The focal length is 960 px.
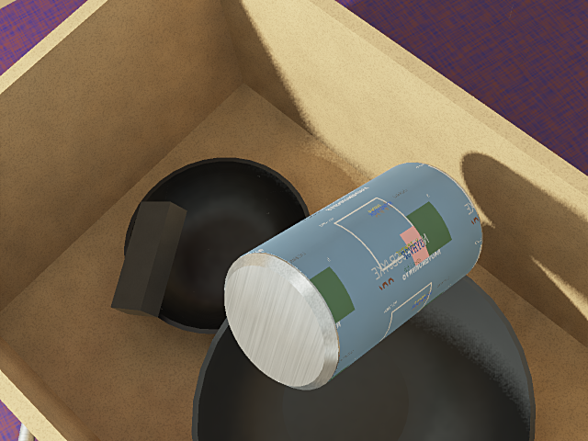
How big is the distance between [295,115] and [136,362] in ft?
0.65

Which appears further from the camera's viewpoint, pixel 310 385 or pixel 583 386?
pixel 583 386

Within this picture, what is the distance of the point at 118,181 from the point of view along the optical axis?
650 millimetres

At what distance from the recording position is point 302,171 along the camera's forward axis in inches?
25.98

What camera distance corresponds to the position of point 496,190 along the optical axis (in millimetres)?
517

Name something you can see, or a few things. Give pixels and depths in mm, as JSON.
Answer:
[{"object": "can", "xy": [351, 274], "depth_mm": 408}]

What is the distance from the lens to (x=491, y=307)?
0.53 meters

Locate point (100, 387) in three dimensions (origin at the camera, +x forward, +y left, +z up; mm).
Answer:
(612, 123, -106)

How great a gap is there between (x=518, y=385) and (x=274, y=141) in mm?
243

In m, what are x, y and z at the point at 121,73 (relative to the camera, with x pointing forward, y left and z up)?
(0.578, 0.103, 0.088)

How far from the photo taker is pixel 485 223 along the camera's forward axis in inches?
22.09

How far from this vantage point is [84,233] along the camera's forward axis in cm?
65.8

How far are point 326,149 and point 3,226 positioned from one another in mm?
221

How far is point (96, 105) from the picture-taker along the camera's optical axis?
0.58 meters

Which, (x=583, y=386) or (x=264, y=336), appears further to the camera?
(x=583, y=386)

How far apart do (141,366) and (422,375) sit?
0.584ft

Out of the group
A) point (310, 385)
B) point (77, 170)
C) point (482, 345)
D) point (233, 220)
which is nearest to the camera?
point (310, 385)

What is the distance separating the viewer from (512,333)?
1.735ft
